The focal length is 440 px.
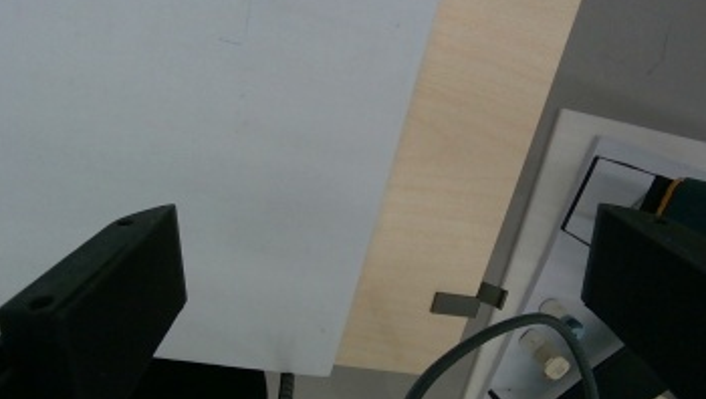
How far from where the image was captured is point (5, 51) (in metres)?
0.256

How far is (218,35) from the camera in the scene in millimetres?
276

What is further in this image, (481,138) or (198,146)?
(481,138)

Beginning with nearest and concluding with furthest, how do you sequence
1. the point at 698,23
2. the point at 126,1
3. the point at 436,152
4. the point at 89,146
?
the point at 126,1 < the point at 89,146 < the point at 436,152 < the point at 698,23

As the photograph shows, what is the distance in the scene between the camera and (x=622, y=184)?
1202 mm

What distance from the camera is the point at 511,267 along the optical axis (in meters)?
1.313

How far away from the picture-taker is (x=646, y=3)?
116.6cm

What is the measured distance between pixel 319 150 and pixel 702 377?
0.259 meters

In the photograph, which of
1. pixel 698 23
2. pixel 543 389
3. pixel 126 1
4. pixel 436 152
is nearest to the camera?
pixel 126 1

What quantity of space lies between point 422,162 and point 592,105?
3.572 ft

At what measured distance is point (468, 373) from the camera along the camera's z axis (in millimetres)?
1433

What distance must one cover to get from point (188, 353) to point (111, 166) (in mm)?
157

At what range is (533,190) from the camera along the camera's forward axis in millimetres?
1252

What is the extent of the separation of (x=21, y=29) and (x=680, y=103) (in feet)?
5.042

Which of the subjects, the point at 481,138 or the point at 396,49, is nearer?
the point at 396,49

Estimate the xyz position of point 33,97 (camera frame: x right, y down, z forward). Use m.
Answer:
(-0.201, -0.064, 0.267)

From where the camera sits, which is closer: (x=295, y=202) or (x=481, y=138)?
(x=295, y=202)

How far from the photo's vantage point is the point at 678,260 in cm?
7.9

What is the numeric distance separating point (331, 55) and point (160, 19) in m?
0.110

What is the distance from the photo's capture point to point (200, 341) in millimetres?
341

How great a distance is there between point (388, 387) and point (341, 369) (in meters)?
0.179

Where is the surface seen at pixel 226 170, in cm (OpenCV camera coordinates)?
(-8.8, -2.1, 30.4)

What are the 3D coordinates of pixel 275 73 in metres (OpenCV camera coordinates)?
(-0.052, -0.084, 0.290)
